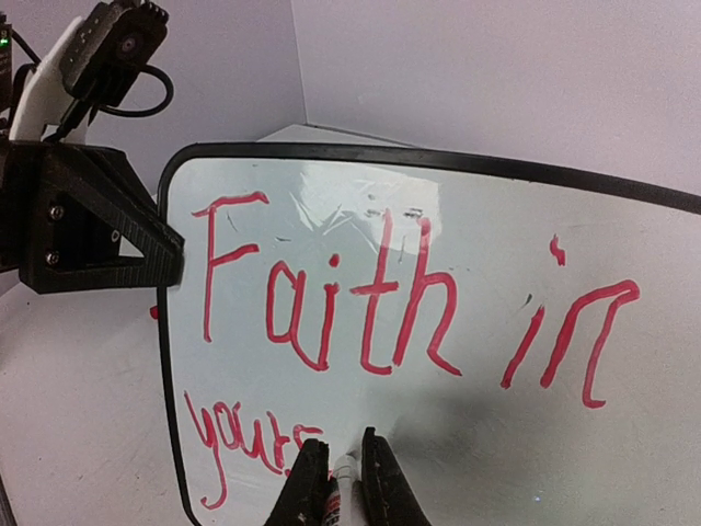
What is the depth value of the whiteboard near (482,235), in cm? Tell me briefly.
Depth: 10.1 cm.

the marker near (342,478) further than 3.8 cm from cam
Yes

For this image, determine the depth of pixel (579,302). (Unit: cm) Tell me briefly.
Roughly 9.4 cm.

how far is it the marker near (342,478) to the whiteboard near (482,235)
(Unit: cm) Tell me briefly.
About 7.5 cm.

